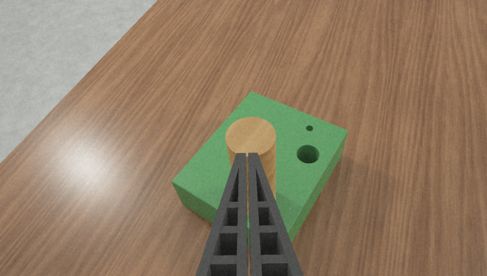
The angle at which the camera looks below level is 52 deg.
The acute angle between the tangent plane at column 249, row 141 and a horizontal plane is 0 deg.
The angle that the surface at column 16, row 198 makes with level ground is 0 deg.
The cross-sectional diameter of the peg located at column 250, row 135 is 0.02 m.
